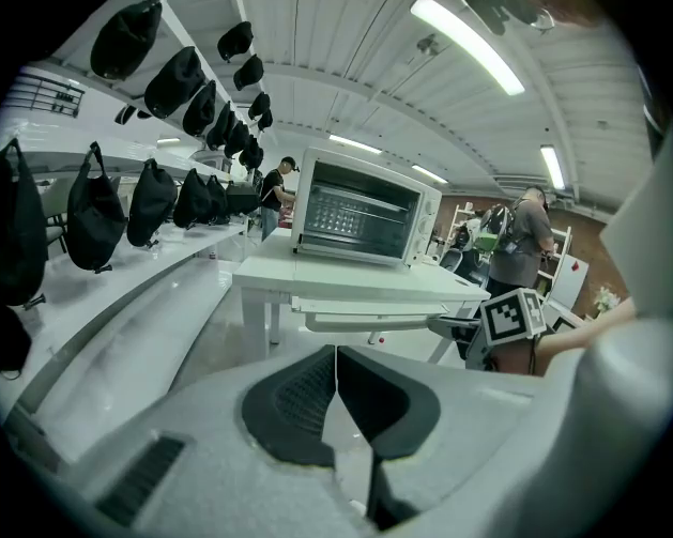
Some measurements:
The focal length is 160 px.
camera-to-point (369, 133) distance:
3.0 metres
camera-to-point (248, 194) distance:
1.2 metres
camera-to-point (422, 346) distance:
1.2 metres
